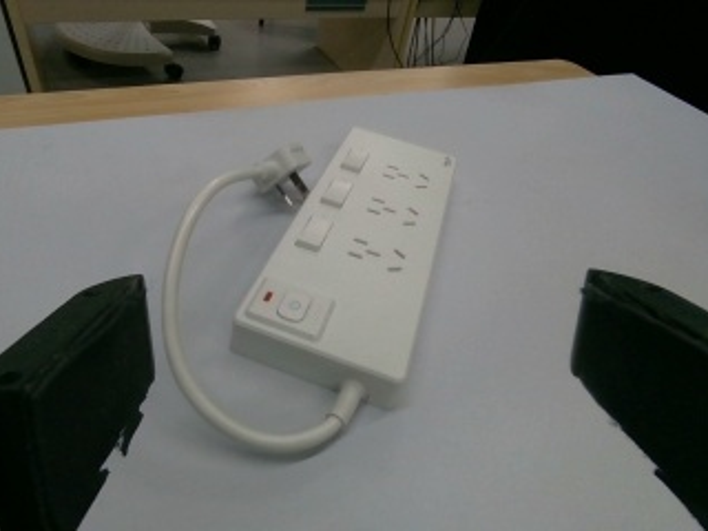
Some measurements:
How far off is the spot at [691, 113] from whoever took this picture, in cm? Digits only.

60.4

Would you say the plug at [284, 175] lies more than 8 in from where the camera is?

yes

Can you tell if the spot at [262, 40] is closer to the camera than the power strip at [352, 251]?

no

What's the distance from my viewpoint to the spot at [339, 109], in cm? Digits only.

44.5

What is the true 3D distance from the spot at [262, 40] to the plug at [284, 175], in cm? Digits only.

206.3

